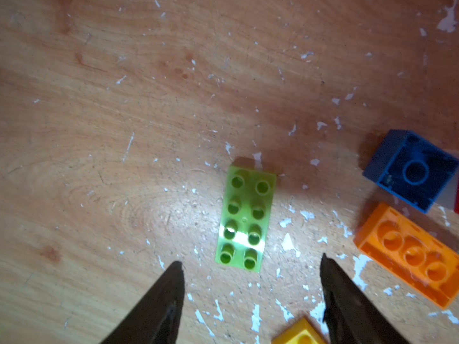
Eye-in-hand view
> Next target the green brick at (249, 186): what gripper-frame move gets the fingertips there?
Approximately 0.3 centimeters left, 0.6 centimeters up and 5.0 centimeters forward.
